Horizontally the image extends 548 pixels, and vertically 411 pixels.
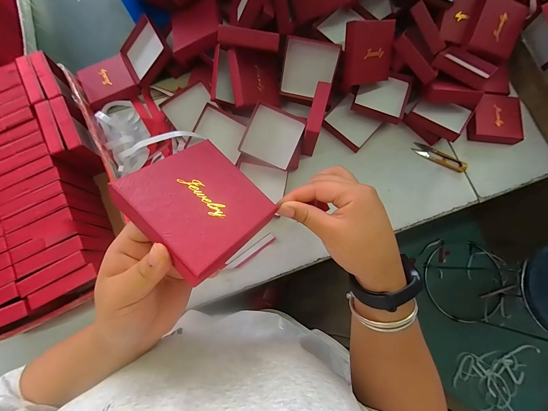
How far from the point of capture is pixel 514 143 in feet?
1.599

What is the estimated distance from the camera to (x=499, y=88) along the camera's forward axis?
504mm

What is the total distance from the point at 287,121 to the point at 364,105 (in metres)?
0.152

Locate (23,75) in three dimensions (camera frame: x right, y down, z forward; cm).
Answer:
(-40.0, -20.8, 41.4)

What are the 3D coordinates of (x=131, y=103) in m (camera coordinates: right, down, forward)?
(-0.278, -0.198, 0.504)

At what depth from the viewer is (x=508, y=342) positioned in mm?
1141

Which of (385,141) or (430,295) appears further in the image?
(430,295)

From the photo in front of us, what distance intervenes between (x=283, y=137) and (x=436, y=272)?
113.7 centimetres

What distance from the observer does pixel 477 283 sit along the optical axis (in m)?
1.183

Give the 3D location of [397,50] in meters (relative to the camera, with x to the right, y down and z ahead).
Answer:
(0.210, -0.264, 0.440)

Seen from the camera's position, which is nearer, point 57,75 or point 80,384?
point 80,384

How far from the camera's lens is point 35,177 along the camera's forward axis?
37.6 cm

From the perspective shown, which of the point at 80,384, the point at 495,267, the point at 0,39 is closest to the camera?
the point at 80,384

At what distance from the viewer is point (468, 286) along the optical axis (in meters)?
1.186

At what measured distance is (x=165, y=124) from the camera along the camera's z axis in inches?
18.91

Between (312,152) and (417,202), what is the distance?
21.6 cm

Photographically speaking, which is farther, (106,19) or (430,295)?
(430,295)

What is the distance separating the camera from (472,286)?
1186 mm

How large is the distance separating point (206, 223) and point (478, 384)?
155.1 cm

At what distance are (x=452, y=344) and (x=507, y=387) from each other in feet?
0.921

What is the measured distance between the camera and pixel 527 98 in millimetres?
500

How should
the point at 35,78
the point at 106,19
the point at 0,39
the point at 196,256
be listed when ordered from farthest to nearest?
the point at 106,19 > the point at 0,39 > the point at 35,78 > the point at 196,256

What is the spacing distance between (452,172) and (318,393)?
0.460m
